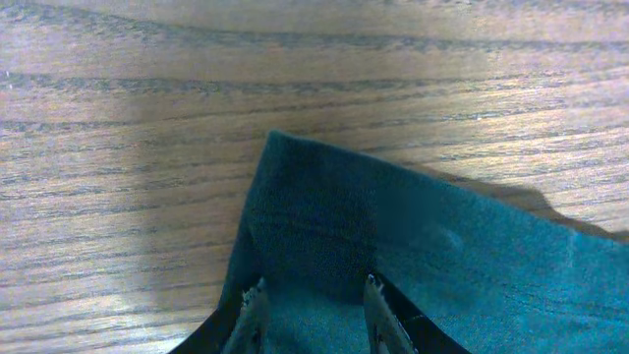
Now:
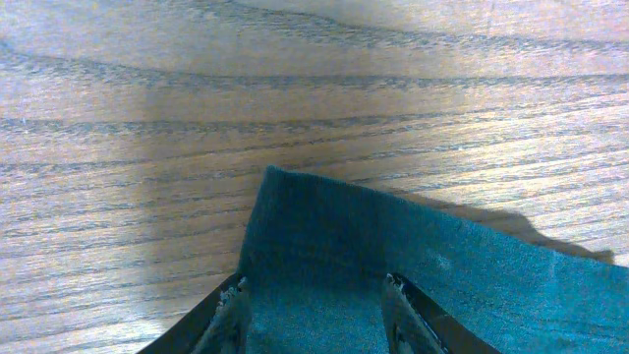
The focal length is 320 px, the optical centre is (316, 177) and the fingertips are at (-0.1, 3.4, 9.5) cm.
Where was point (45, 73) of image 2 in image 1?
[30, 21]
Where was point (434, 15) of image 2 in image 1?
out of view
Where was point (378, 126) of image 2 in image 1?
[393, 91]
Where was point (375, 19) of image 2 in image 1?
out of view
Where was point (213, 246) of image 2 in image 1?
[213, 215]
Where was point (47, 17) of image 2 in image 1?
out of view
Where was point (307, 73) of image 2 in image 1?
[317, 30]
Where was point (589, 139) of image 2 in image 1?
[617, 111]
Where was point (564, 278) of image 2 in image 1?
[581, 259]
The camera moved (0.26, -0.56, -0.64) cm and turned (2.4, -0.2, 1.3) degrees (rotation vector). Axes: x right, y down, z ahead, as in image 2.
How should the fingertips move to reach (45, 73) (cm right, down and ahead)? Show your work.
Match in image 1: (30, 21)
Lens distortion: small
Without the rotation = (30, 21) rotated by (-2.4, 0.2, -1.3) degrees = (34, 44)
Disparity in y = 44 - 73 = -29 px
Pixels from centre = 44 - 177 = -133 px
Depth = (focal length × move down - pixels from centre × move ahead) / disparity = (320 × (-0.56) - (-133) × (-0.64)) / (-29) = (-179.2 - 85.12) / (-29) = -264.32 / (-29) = 9.1 cm
Right of the camera = (x - centre x) × depth / focal length = (45 - 316) × 9.1 / 320 = -7.7 cm
Down from the camera = (y - centre y) × depth / focal length = (73 - 177) × 9.1 / 320 = -3.0 cm
From the fingertips = (right, down, depth) - fingertips = (-7.7, -3.0, 9.1) - (-0.1, 3.4, 9.5) = (-7.6, -6.4, -0.4) cm
Between the fingers? no
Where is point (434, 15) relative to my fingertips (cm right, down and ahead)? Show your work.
Match in image 1: out of view, so can't triangulate
Estimated depth ≈ 9.9 cm
Right of the camera = (x - centre x) × depth / focal length = (434 - 316) × 9.9 / 320 = 3.7 cm
Down from the camera = (y - centre y) × depth / focal length = (15 - 177) × 9.9 / 320 = -5.0 cm
From the fingertips = (right, down, depth) - fingertips = (3.7, -5.0, 9.9) - (-0.1, 3.4, 9.5) = (3.8, -8.4, 0.4) cm
Between the fingers? no
